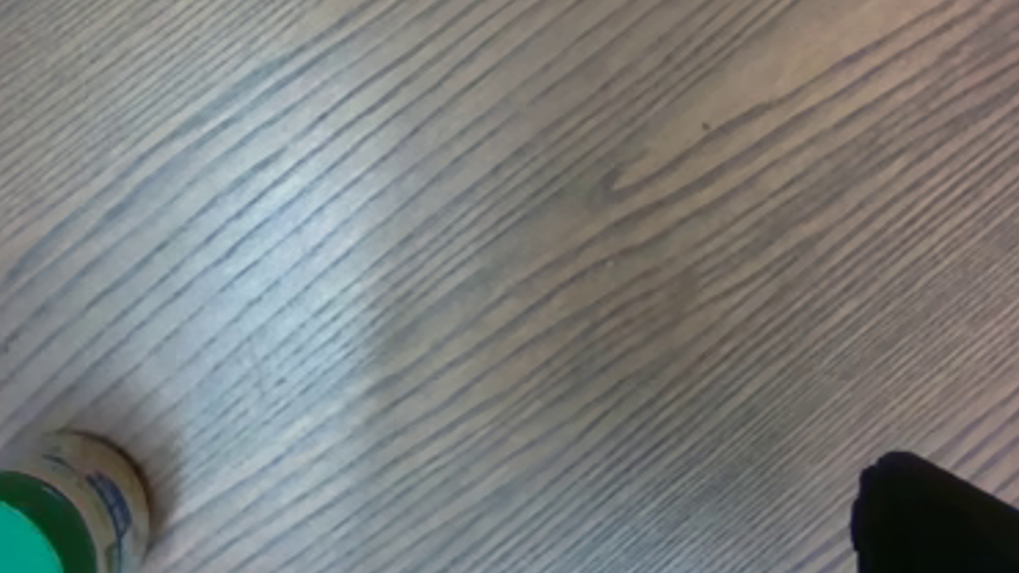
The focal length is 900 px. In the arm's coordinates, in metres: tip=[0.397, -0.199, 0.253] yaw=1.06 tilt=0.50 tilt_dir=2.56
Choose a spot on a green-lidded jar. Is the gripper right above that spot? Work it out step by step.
Green-lidded jar: at (56, 511)
Spot straight below the gripper: (407, 302)
Gap right in the image ≈ -0.108 m
Gap up in the image ≈ -0.059 m
Image right, in the arm's axes = (cos(yaw), sin(yaw)) = (cos(1.06), sin(1.06)) = (0.489, 0.872)
Image up, in the arm's axes = (-sin(yaw), cos(yaw)) = (-0.872, 0.489)
Move = gap right · image right + gap up · image up = -0.108 · (0.489, 0.872) + (-0.059) · (-0.872, 0.489) = (-0.001, -0.123) m
Target = tip + move = (0.397, -0.199) + (-0.001, -0.123) = (0.396, -0.322) m
Length of the move = √((-0.001)² + (-0.123)²) = 0.123 m
Lined up (within 0.02 m)? 0.123 ≥ 0.02, so no
